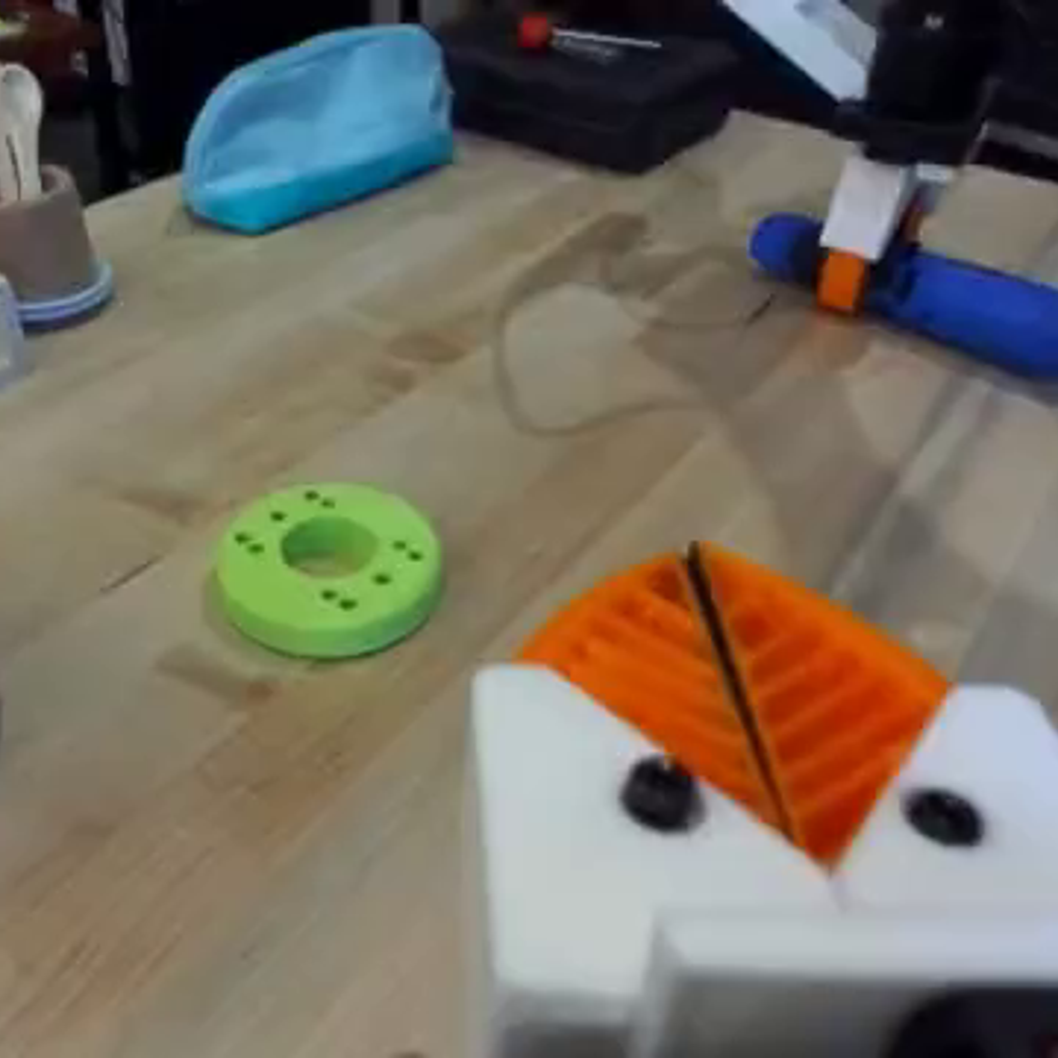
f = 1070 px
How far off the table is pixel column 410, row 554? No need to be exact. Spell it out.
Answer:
two centimetres
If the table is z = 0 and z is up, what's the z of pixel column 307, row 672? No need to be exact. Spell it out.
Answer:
zero centimetres
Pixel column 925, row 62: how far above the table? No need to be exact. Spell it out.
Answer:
fourteen centimetres
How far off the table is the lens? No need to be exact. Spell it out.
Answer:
twenty-nine centimetres
